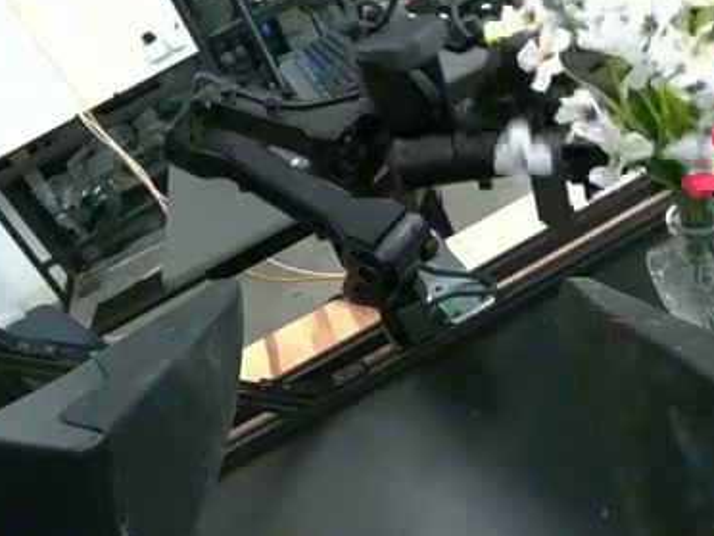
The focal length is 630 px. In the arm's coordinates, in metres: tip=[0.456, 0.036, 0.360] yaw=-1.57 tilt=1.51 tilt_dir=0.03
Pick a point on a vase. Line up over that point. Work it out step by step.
Vase: pixel (713, 266)
Going straight down, the gripper lands: below the picture
Offset right in the picture ≈ 0.157 m
Offset up in the picture ≈ 0.301 m
Picture right, in the arm's axes = (cos(yaw), sin(yaw)) = (cos(-1.57), sin(-1.57)) = (0.001, -1.000)
Picture up, in the arm's axes = (-sin(yaw), cos(yaw)) = (1.000, 0.001)
Move = offset right · picture right + offset up · picture up = 0.157 · (0.001, -1.000) + 0.301 · (1.000, 0.001) = (0.301, -0.157) m
Goal = tip + move = (0.456, 0.036) + (0.301, -0.157) = (0.757, -0.121) m
Distance to move = √(0.301² + (-0.157)²) = 0.339 m
Lined up to begin with (within 0.02 m)? 0.339 ≥ 0.02, so no
